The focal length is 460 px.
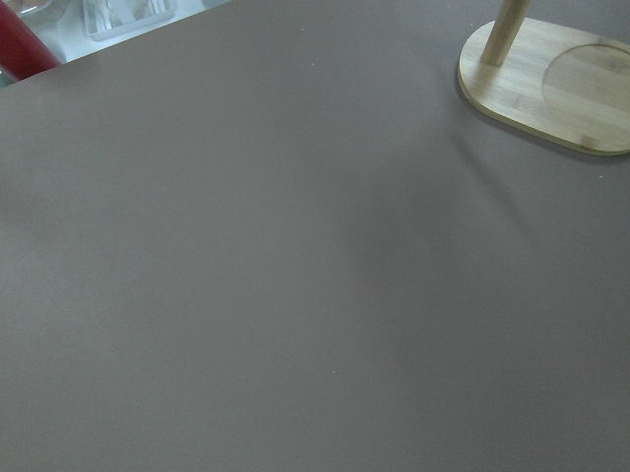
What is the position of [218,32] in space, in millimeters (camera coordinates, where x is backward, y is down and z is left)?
(-545, -246, 116)

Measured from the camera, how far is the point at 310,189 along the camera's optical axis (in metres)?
0.480

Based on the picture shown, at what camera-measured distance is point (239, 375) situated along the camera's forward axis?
0.431m

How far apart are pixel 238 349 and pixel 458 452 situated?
217 millimetres

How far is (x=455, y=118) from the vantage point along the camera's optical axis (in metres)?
0.490

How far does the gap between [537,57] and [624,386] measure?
1.122ft

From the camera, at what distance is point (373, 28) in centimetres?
53.1

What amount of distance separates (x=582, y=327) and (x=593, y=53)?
11.62 inches

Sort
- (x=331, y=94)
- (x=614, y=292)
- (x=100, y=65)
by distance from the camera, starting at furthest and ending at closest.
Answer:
(x=100, y=65) > (x=331, y=94) > (x=614, y=292)

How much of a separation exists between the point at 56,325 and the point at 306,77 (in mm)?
373

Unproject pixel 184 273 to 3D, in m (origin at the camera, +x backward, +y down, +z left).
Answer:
(-0.463, 0.036, 0.132)

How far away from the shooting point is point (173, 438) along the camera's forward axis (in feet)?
1.375

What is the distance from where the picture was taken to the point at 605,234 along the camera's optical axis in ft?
1.453

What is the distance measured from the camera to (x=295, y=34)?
0.536 m

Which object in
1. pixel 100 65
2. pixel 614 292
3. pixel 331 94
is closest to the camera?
pixel 614 292

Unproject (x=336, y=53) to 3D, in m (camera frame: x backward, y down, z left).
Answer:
(-0.525, -0.213, -0.024)

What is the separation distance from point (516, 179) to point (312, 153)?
0.211m

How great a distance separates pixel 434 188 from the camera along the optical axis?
47.0 centimetres

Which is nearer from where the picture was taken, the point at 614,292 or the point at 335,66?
the point at 614,292

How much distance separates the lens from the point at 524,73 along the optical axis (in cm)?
49.0

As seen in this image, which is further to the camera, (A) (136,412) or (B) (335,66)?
(B) (335,66)

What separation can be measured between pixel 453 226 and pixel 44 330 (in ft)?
1.381

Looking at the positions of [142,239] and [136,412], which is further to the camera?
[142,239]
